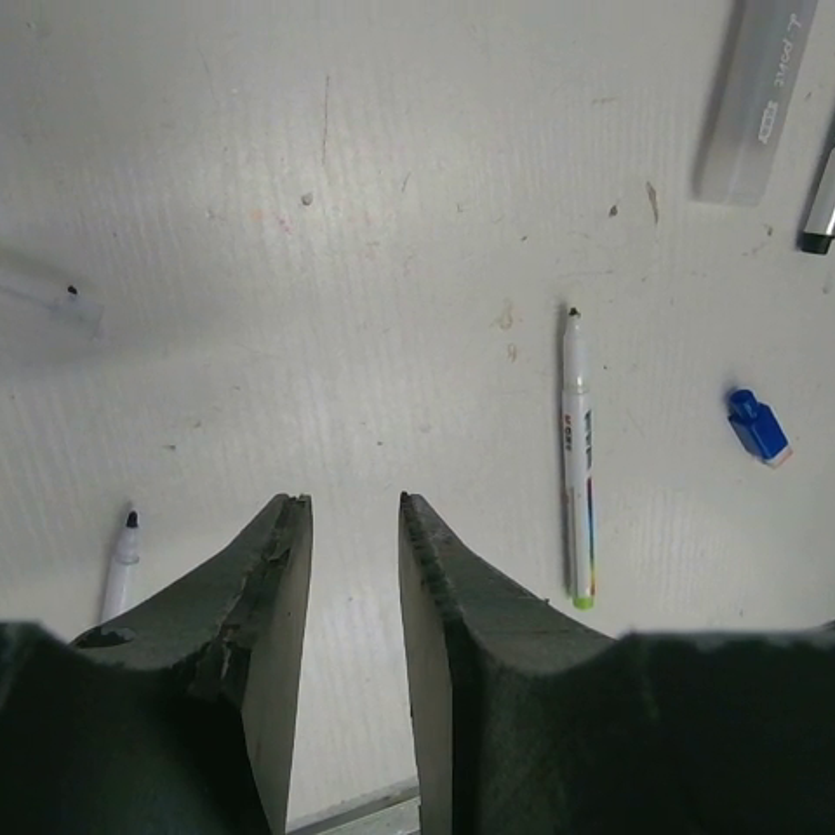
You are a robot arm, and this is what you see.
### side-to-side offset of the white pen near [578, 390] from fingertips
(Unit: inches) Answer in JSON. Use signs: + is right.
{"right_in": 3.3}

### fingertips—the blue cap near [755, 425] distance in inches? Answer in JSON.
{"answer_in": 8.4}

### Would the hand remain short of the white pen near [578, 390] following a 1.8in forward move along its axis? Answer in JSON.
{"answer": true}

